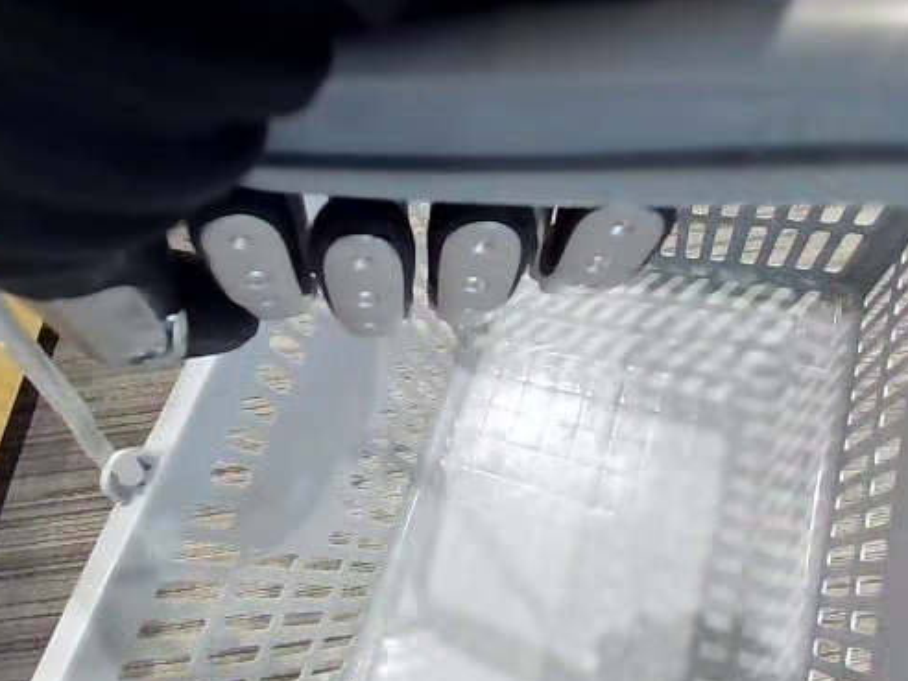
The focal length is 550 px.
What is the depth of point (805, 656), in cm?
25.8
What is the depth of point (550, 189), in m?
0.063
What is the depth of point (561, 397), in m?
0.346
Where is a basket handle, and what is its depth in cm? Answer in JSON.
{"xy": [628, 100], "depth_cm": 5.3}
